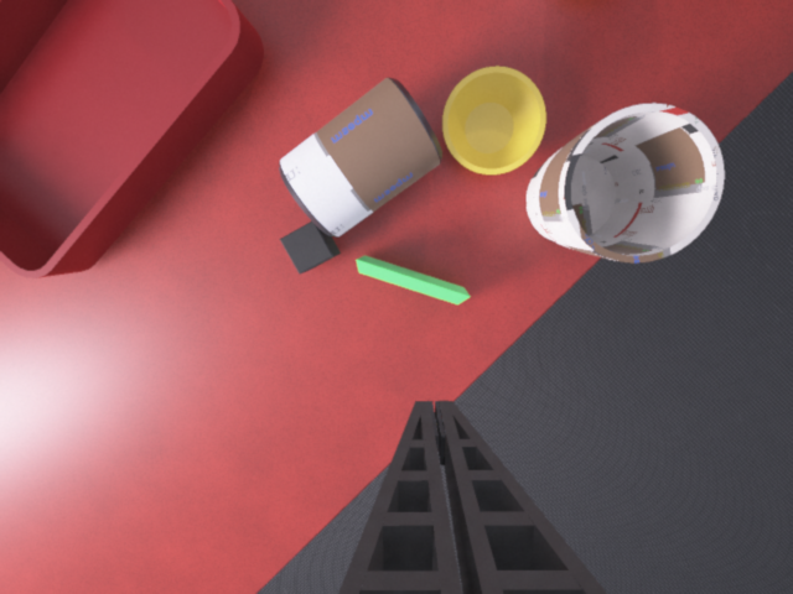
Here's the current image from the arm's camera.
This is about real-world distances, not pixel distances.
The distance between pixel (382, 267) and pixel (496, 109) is 16.6 cm.
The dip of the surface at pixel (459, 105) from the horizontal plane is 53 deg.
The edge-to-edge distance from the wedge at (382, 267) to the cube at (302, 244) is 2.1 cm.
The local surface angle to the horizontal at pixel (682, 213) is 88 deg.
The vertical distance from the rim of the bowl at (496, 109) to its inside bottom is 2.2 cm.
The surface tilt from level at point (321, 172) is 5 deg.
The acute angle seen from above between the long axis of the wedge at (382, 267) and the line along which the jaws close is 18 deg.
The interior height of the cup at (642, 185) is 10.9 cm.
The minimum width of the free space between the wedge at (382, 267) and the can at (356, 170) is 2.4 cm.
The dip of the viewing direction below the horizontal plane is 79 deg.
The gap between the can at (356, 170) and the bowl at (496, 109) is 0.9 cm.
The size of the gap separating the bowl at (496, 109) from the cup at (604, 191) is 1.2 cm.
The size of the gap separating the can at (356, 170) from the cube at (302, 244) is 0.5 cm.
